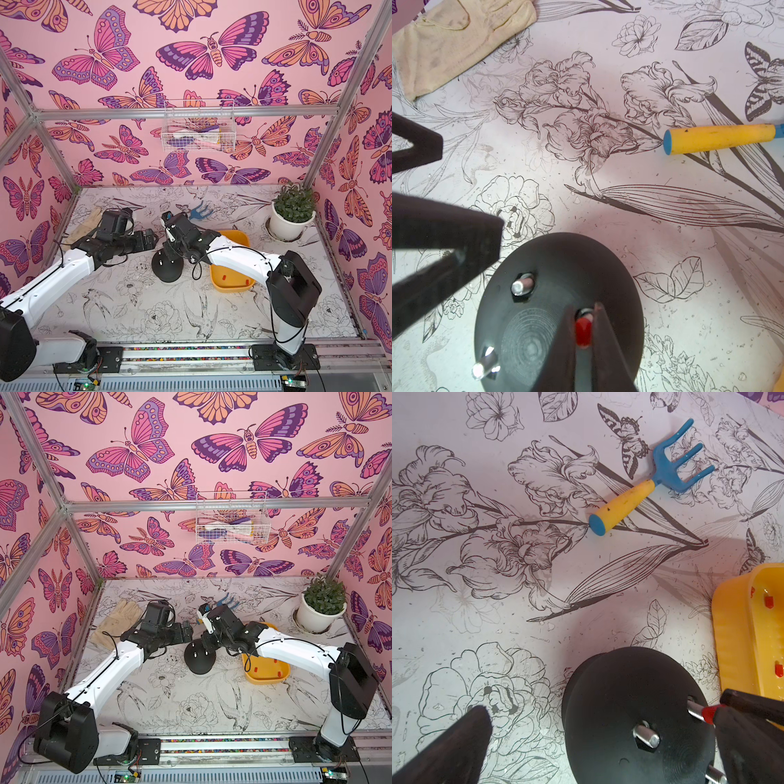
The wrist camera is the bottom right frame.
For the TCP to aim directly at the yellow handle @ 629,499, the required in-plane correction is 2.9 cm to the right and 5.3 cm up.
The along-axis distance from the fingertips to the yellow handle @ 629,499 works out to 22.2 cm.
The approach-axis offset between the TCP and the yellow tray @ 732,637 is 17.1 cm.
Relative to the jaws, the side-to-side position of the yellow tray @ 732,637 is 16.0 cm to the right.
